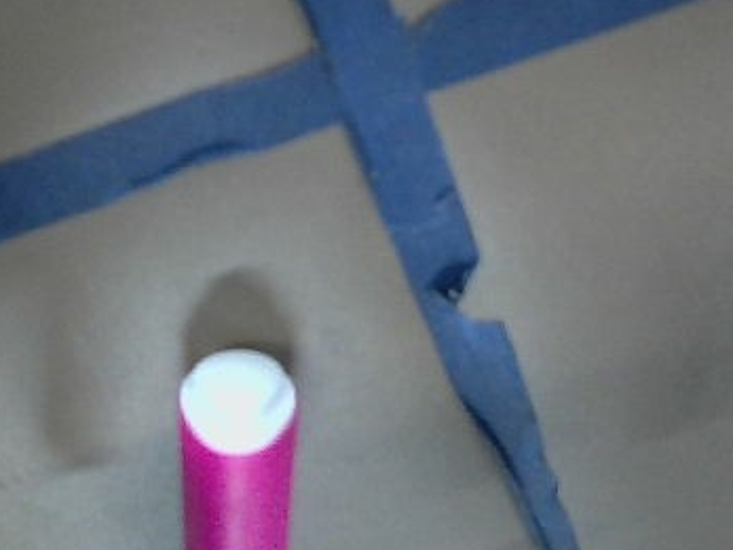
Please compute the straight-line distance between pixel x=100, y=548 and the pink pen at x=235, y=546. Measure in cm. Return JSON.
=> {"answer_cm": 3.1}
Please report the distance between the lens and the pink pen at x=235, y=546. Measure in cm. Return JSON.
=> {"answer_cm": 13.9}
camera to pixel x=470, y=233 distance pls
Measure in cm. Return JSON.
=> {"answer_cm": 12.4}
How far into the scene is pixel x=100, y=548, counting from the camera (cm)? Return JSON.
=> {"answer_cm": 15.6}
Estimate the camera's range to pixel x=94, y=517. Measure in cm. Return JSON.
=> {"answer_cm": 15.2}
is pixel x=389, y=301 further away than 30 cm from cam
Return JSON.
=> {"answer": false}
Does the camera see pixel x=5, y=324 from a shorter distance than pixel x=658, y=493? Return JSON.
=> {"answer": true}
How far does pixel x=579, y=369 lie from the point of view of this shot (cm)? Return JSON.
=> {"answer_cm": 14.2}
